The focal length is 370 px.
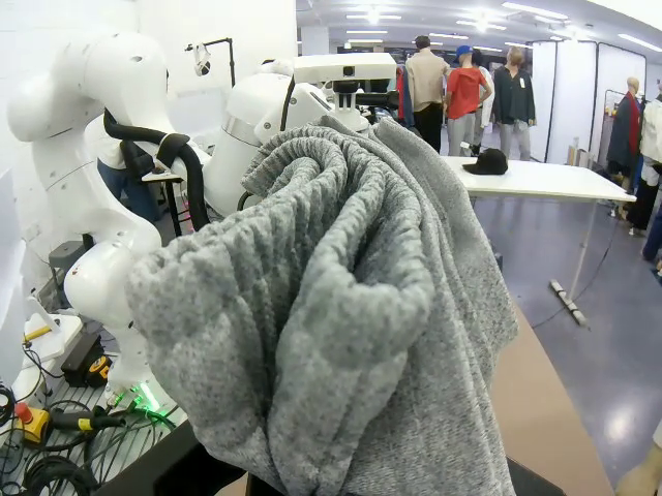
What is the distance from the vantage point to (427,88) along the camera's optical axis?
362.6 centimetres

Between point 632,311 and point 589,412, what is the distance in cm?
108.4

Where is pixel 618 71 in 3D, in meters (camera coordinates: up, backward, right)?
(2.392, -3.339, 3.662)

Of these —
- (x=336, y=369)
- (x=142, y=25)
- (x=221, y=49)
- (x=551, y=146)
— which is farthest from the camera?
(x=551, y=146)

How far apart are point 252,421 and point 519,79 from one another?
463.8cm

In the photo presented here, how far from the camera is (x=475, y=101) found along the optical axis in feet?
11.156

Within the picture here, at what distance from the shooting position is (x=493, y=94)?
359.8cm

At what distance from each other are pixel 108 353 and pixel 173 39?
3390mm

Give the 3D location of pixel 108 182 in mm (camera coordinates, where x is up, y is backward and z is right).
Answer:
(582, -2470, -1694)

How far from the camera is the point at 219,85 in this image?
2.271m

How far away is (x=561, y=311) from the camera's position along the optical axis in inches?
81.53

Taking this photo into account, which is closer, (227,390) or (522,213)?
(227,390)

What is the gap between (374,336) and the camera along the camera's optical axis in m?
0.068

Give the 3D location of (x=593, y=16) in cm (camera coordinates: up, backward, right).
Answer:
(333.4, -342.5, 359.2)

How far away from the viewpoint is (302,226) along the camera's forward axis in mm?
89

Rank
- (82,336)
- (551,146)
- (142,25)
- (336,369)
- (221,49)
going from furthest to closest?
(551,146) → (142,25) → (221,49) → (82,336) → (336,369)

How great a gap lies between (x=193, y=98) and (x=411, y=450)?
8.458 ft

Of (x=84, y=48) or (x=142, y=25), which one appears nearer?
(x=84, y=48)

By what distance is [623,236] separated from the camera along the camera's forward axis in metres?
2.978

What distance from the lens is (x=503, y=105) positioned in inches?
146.57

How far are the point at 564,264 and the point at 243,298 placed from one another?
312.6 cm

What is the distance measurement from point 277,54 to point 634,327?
3926mm

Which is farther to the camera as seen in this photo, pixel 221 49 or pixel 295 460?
pixel 221 49
